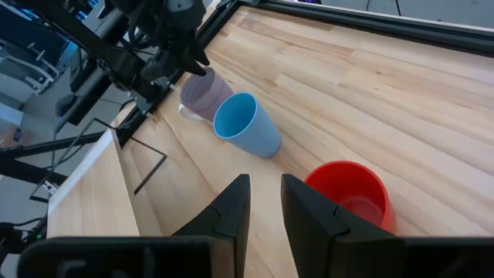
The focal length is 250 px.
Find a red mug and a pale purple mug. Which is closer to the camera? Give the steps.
Red mug: pixel (342, 180), depth ~ 28.5 cm
Pale purple mug: pixel (206, 89), depth ~ 44.2 cm
Depths: 28.5 < 44.2
Closer to the camera: red mug
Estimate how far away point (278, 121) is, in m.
0.449
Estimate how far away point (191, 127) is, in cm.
59.0
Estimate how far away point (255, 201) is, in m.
0.399
